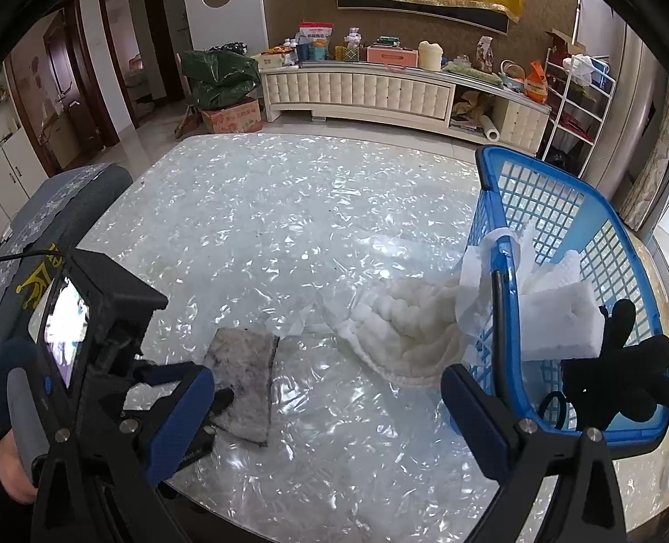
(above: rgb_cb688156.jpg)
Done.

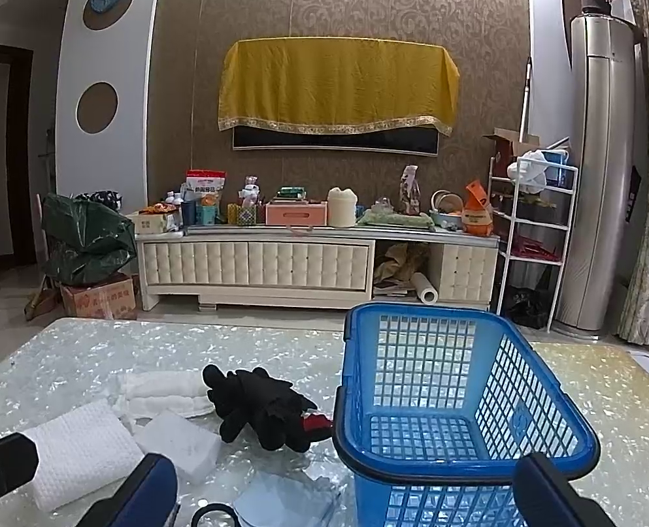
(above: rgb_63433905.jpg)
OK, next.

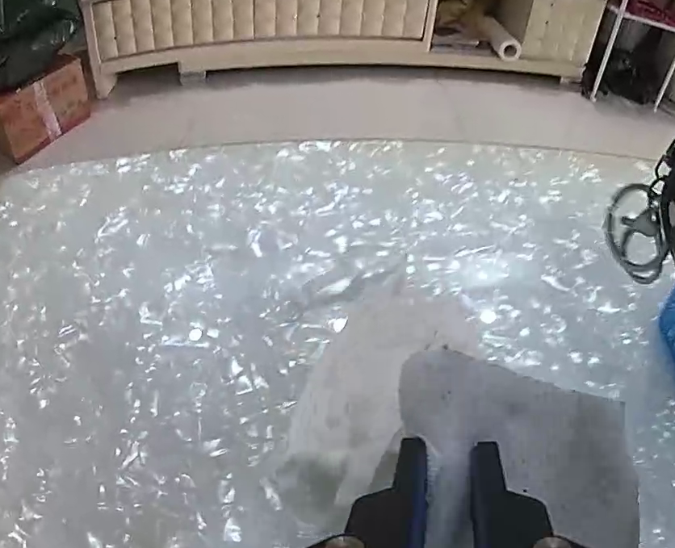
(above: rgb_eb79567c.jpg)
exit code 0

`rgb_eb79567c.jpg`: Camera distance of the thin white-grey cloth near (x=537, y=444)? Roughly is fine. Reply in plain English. The distance from the camera to the thin white-grey cloth near (x=537, y=444) is 119 mm.
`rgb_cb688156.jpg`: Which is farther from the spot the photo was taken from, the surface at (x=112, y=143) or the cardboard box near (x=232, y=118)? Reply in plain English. Of the surface at (x=112, y=143) and the cardboard box near (x=232, y=118), the one with the larger depth is the surface at (x=112, y=143).
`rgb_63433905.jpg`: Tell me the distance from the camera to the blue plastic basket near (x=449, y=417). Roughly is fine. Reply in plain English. The blue plastic basket near (x=449, y=417) sits 426 mm from the camera.
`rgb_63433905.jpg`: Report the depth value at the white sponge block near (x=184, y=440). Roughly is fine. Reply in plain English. Seen from the camera, the white sponge block near (x=184, y=440) lies at a depth of 349 mm.
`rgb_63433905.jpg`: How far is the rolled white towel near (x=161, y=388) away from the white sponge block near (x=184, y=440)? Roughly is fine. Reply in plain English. The 3D distance between the rolled white towel near (x=161, y=388) and the white sponge block near (x=184, y=440) comes to 109 mm.
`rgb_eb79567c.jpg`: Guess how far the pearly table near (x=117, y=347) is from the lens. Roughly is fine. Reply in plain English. The camera sees the pearly table near (x=117, y=347) at a depth of 318 mm.
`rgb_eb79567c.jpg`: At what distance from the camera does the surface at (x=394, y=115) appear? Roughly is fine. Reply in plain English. Relative to the camera, the surface at (x=394, y=115) sits at a depth of 1323 mm.
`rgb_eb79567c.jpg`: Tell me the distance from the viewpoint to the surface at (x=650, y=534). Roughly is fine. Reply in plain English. Measured from the camera, the surface at (x=650, y=534) is 216 mm away.
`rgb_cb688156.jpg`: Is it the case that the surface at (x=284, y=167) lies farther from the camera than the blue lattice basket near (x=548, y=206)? yes
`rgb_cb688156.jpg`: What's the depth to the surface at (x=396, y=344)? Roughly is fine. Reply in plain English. The camera sees the surface at (x=396, y=344) at a depth of 223 mm.
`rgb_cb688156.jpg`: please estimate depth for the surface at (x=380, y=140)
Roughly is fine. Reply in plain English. Seen from the camera, the surface at (x=380, y=140) lies at a depth of 1336 mm.
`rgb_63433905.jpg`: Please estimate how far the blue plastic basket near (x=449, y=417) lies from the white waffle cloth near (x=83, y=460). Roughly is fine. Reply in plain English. The direct distance between the blue plastic basket near (x=449, y=417) and the white waffle cloth near (x=83, y=460) works out to 399 mm.
